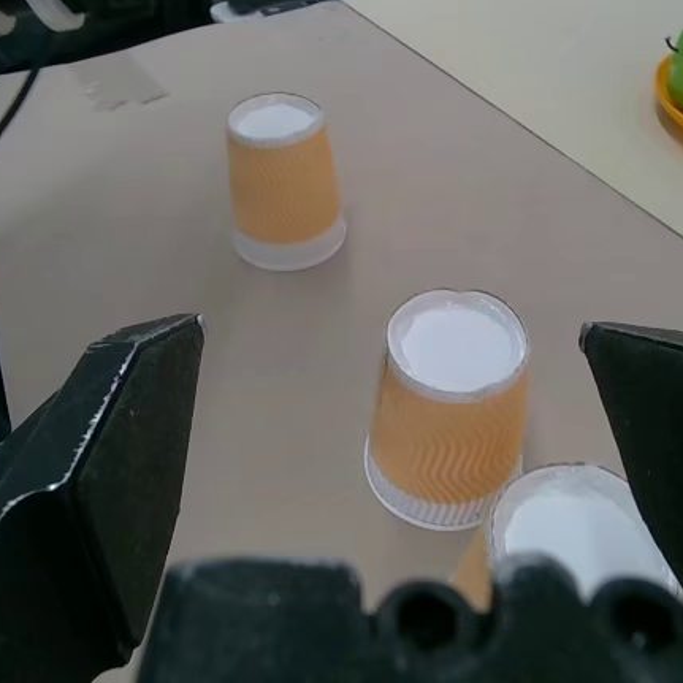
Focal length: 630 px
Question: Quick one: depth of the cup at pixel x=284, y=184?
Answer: Roughly 35.0 cm.

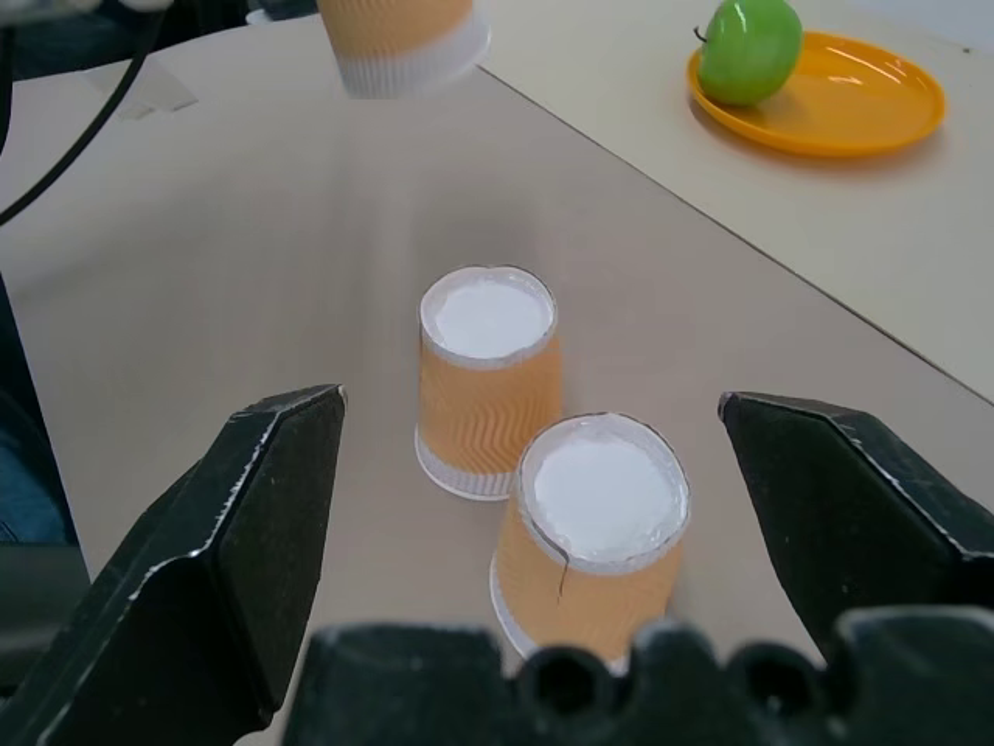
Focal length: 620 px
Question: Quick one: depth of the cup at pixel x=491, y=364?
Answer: Roughly 22.6 cm.

